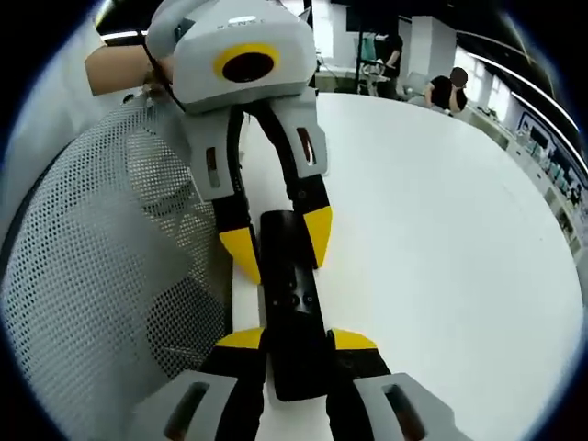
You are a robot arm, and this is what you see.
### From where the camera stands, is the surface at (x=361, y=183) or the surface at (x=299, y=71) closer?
The surface at (x=299, y=71)

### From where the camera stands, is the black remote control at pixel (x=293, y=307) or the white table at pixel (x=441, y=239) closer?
The black remote control

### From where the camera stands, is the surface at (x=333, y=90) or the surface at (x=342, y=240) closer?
The surface at (x=342, y=240)

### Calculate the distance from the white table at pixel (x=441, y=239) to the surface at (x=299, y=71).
Approx. 207 mm

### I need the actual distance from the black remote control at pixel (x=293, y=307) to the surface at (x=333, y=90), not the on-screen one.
Approx. 2594 mm

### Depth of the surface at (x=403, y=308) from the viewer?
Approx. 133 mm

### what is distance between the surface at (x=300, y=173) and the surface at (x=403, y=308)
Approx. 132 mm

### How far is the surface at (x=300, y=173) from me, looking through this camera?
Approx. 122 mm

